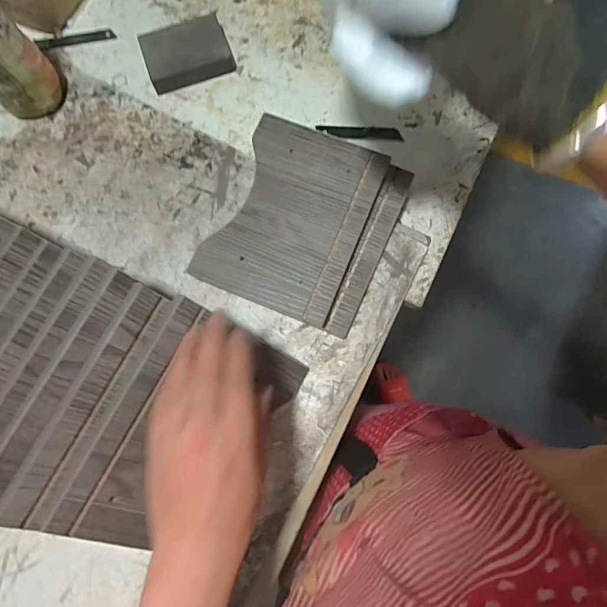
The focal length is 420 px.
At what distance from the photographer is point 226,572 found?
246 millimetres

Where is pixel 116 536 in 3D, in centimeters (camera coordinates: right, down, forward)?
(-14.5, 18.0, 32.3)

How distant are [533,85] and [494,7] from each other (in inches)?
1.65

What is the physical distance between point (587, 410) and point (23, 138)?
154.0cm

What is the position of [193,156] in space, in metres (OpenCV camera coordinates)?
(-0.126, -0.167, 0.474)

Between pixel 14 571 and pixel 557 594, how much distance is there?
0.459 metres

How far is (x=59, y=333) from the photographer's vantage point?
1.037 ft

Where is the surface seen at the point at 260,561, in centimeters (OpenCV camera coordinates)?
(-3.9, 23.8, 38.5)

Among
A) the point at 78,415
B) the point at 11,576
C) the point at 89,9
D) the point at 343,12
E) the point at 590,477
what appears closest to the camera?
the point at 590,477

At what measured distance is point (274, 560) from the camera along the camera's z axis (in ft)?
1.265

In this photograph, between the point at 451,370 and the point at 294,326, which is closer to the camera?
the point at 294,326

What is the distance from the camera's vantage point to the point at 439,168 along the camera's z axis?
47.7 cm

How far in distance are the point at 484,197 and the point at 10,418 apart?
4.552 feet

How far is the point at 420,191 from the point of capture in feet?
1.556

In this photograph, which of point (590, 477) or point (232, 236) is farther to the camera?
point (232, 236)

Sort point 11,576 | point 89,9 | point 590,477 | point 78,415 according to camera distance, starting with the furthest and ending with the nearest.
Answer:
point 89,9, point 11,576, point 78,415, point 590,477

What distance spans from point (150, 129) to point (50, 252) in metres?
0.223

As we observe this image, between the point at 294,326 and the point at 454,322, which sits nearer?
the point at 294,326

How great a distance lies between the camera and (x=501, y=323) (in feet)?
4.478

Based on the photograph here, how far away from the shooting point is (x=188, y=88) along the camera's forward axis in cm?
51.4

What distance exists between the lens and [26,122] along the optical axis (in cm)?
48.7

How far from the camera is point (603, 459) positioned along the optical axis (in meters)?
0.185

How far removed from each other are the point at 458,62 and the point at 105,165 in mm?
401
